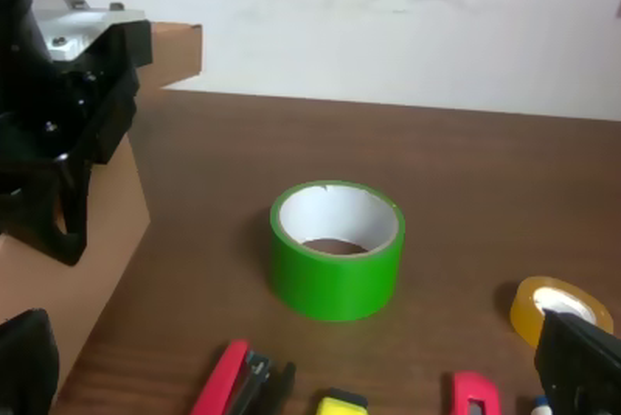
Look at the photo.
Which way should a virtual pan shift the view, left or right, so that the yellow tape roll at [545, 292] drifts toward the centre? right
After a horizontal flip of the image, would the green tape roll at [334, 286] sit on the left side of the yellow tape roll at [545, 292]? no
